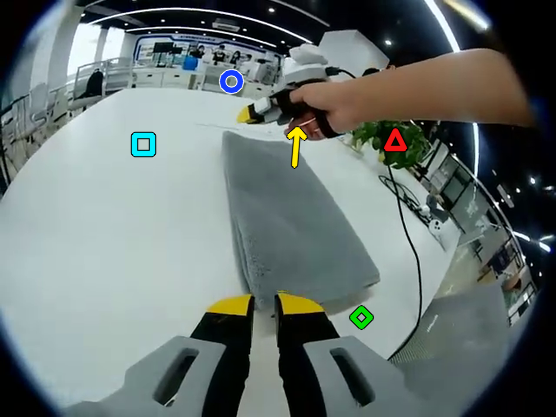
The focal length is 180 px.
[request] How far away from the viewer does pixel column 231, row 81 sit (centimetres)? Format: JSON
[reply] {"answer_cm": 207.2}
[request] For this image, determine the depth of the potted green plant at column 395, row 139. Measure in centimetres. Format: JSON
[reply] {"answer_cm": 60.2}
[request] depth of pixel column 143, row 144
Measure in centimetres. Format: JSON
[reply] {"answer_cm": 27.7}
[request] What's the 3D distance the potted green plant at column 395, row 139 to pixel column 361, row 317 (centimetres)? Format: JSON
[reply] {"answer_cm": 72.8}
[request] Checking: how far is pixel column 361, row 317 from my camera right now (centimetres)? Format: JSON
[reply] {"answer_cm": 18.0}
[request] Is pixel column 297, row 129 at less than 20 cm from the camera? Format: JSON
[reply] {"answer": false}
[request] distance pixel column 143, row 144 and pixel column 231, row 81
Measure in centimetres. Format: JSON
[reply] {"answer_cm": 249.6}
